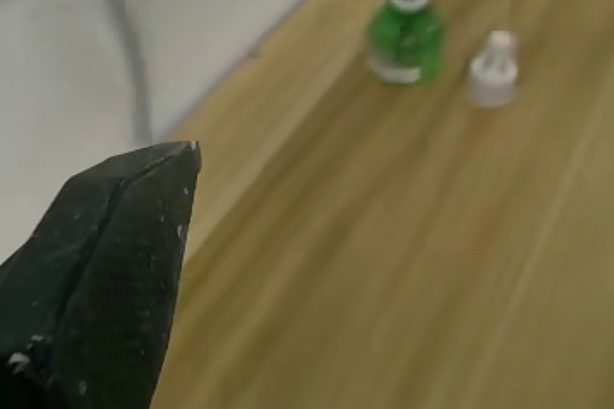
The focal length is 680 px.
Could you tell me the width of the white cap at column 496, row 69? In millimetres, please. around 26 millimetres
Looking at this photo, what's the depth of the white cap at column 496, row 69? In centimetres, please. around 36.7 centimetres
